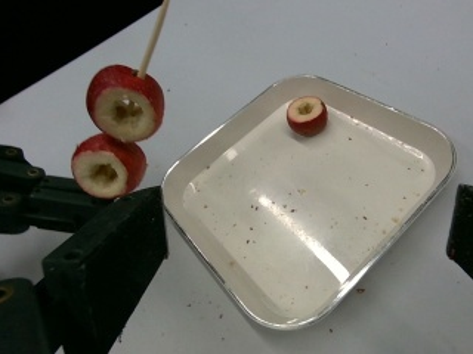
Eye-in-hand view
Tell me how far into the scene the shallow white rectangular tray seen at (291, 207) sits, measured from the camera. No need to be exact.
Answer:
It's roughly 20 cm from the lens.
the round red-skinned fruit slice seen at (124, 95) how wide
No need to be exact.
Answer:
Close to 3 cm.
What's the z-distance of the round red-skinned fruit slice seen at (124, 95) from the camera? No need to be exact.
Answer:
13 cm from the camera.
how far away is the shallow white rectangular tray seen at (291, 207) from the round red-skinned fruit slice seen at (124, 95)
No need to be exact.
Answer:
About 12 cm apart.
